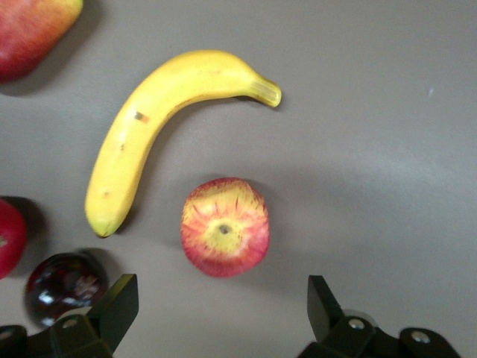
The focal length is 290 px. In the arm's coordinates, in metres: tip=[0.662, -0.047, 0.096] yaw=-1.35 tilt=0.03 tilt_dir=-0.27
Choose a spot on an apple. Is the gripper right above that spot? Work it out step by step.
Apple: at (225, 227)
Going straight down, the gripper lands at: (225, 268)
Gap right in the image ≈ 0.000 m
Gap up in the image ≈ 0.029 m
Image right, in the arm's axes = (cos(yaw), sin(yaw)) = (cos(-1.35), sin(-1.35)) = (0.219, -0.976)
Image up, in the arm's axes = (-sin(yaw), cos(yaw)) = (0.976, 0.219)
Move = gap right × image right + gap up × image up = 0.000 × (0.219, -0.976) + 0.029 × (0.976, 0.219) = (0.028, 0.006) m
Target = tip + move = (0.662, -0.047) + (0.028, 0.006) = (0.690, -0.041) m
Length of the move = √(0.028² + 0.006²) = 0.029 m
Lined up (within 0.02 m)? 0.029 ≥ 0.02, so no
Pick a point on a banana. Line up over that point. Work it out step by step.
Banana: at (153, 127)
Going straight down, the gripper lands at: (225, 268)
Gap right in the image ≈ -0.053 m
Gap up in the image ≈ 0.102 m
Image right, in the arm's axes = (cos(yaw), sin(yaw)) = (cos(-1.35), sin(-1.35)) = (0.219, -0.976)
Image up, in the arm's axes = (-sin(yaw), cos(yaw)) = (0.976, 0.219)
Move = gap right × image right + gap up × image up = -0.053 × (0.219, -0.976) + 0.102 × (0.976, 0.219) = (0.088, 0.074) m
Target = tip + move = (0.662, -0.047) + (0.088, 0.074) = (0.750, 0.027) m
Length of the move = √(0.088² + 0.074²) = 0.115 m
Lined up before moving (within 0.02 m)? 0.115 ≥ 0.02, so no
